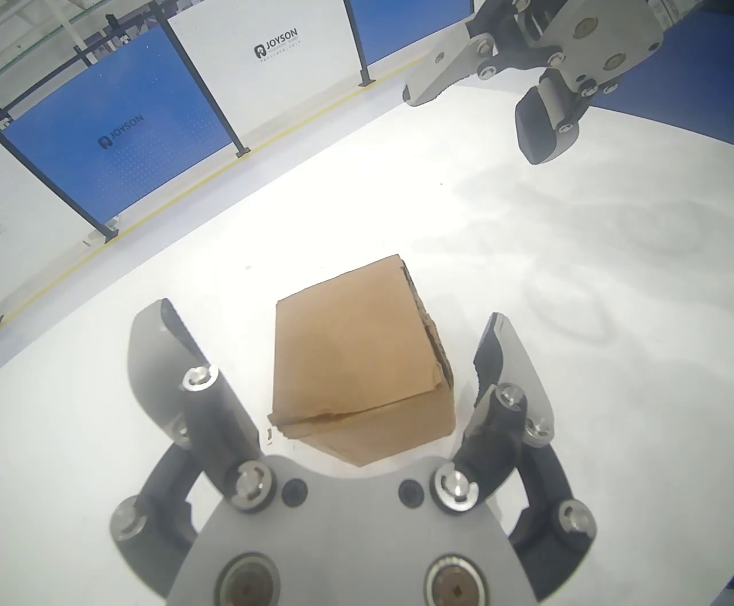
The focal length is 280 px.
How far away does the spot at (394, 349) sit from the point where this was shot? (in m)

About 0.124 meters

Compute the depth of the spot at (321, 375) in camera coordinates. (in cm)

About 12.9 centimeters

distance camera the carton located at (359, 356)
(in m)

About 0.128 meters

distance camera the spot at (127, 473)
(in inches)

About 8.8 inches

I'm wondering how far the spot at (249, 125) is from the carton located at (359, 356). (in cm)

About 321.3 centimeters

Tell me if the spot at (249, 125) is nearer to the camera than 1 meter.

No

